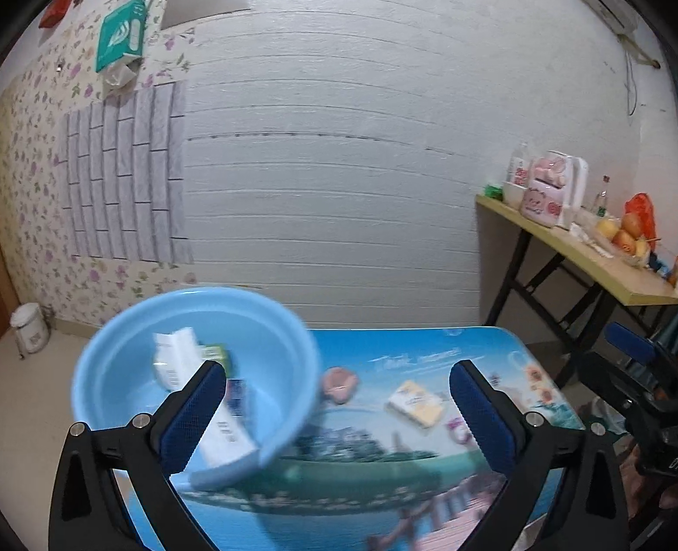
The yellow-white packet and the point at column 489, row 366: which is further from the camera? point at column 489, row 366
checking depth order, the point at column 390, row 81 or the point at column 388, row 446 nearer the camera? point at column 388, row 446
Relative to the camera, is the point at column 479, row 106 nearer than the point at column 537, row 233? Nope.
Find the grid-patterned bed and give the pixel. No grid-patterned bed visible.
How far back from the lens is the picture-printed table near column 382, row 469, in cm? Just the number. 21.8
